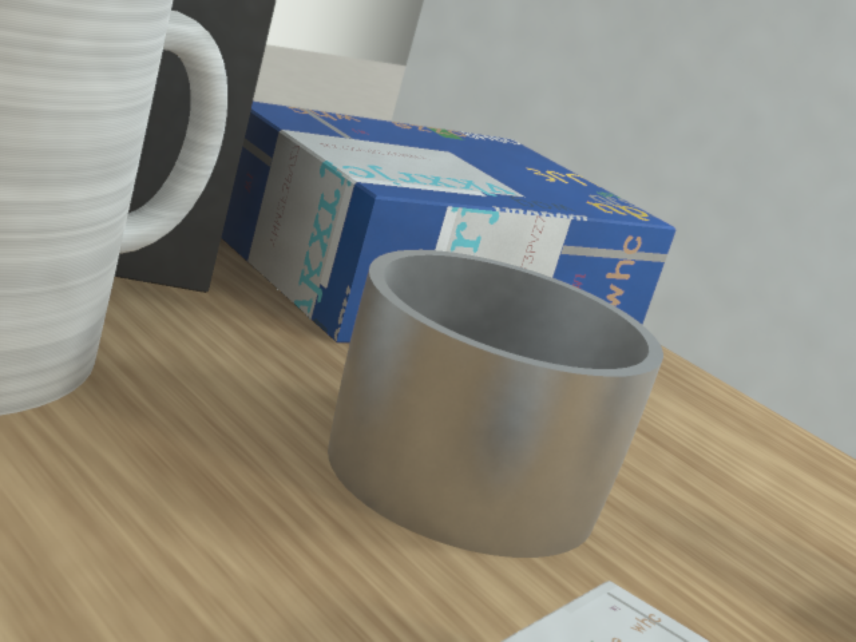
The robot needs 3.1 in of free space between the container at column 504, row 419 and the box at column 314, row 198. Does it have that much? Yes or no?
No

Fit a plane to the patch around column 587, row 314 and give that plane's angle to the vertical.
About 0 degrees

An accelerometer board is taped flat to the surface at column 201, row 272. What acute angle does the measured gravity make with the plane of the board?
About 0 degrees

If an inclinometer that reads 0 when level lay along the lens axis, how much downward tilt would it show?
About 19 degrees

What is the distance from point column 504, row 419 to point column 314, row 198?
About 5.5 in

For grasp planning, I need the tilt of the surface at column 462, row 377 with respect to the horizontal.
About 89 degrees

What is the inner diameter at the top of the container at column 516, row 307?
About 2.5 in

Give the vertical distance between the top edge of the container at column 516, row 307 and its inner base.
About 1.7 in

